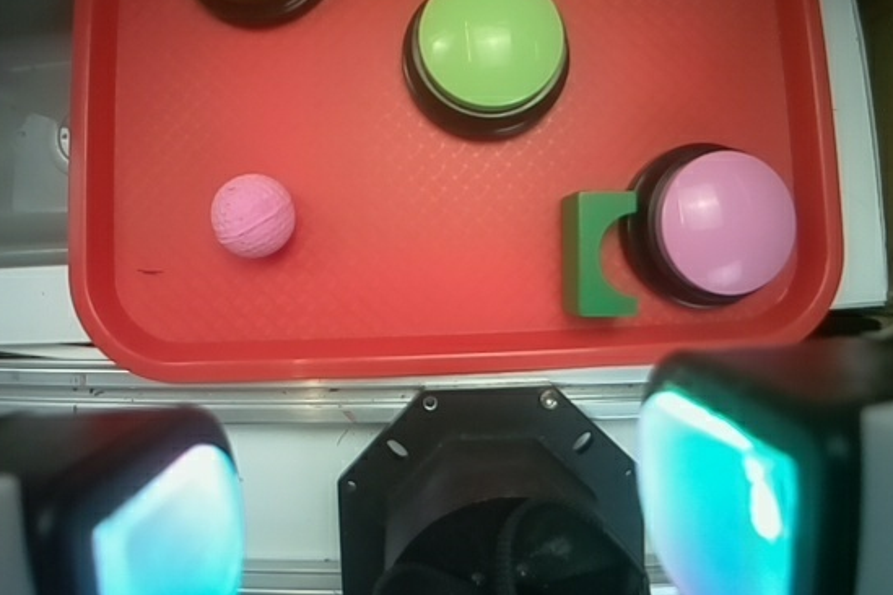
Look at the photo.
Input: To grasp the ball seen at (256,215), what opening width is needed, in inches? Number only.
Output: 1.6
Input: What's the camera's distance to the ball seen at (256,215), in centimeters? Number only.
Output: 26.2
